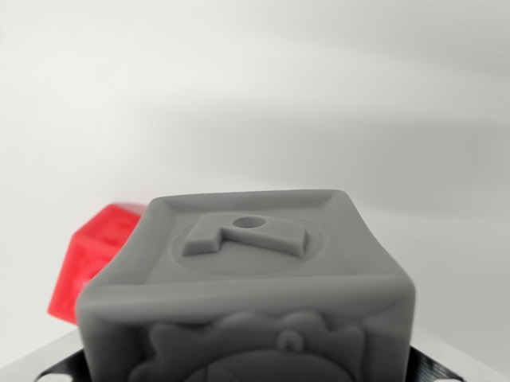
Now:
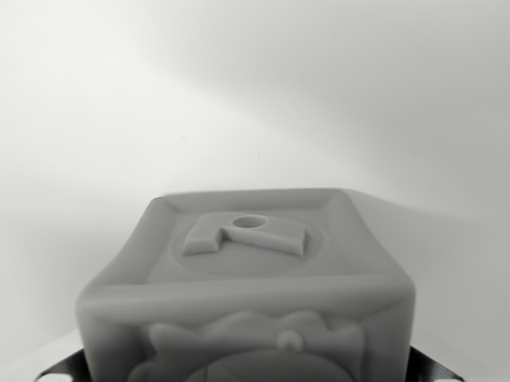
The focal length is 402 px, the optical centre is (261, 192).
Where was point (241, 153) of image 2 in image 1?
[346, 39]
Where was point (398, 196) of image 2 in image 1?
[426, 37]
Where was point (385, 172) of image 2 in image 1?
[417, 27]
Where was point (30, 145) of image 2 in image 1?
[250, 66]
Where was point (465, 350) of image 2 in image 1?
[484, 110]
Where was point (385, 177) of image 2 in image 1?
[417, 30]
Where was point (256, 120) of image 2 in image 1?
[350, 21]
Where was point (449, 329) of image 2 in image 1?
[472, 100]
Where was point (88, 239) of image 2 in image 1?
[283, 106]
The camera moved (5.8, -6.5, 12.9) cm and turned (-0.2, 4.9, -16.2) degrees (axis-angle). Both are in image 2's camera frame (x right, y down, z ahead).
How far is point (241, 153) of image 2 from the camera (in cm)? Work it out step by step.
In image 1: (346, 39)
Lens distortion: small
Without the rotation = (346, 39) rotated by (0.2, -4.9, 16.2) degrees = (350, 65)
Parallax in x = 350 − 241 = 109 px
Pixels from centre = 350 − 261 = 89 px
Depth = (focal length × move right − pixels from centre × move ahead) / parallax = (402 × 5.8 − 89 × 12.9) / 109 = (2331.6 − 1148.1) / 109 = 1183.5 / 109 = 10.9 cm
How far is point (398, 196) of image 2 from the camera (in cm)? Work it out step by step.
In image 1: (426, 37)
Lens distortion: small
Without the rotation = (426, 37) rotated by (0.2, -4.9, 16.2) degrees = (423, 87)
Parallax in y = 87 − 196 = -109 px
Pixels from centre = 87 − 192 = -105 px
Depth = (focal length × move down − pixels from centre × move ahead) / parallax = (402 × (-6.5) − (-105) × 12.9) / (-109) = (-2613 − (-1354.5)) / (-109) = -1258.5 / (-109) = 11.5 cm
